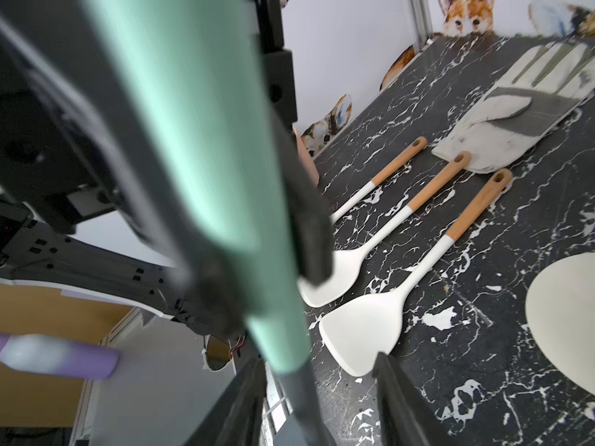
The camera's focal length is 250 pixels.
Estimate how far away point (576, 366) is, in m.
0.236
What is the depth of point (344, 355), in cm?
32.2
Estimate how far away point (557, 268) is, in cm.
28.0
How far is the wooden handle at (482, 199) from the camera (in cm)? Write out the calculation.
Physical size ≈ 12.0 cm
Edge pixels: (451, 237), (508, 169)
Size in the image = √((508 − 451)² + (237 − 169)²) = 89 px
Depth = focal length × physical size / size in the image = 250 × 12.0 / 89 = 33.7 cm
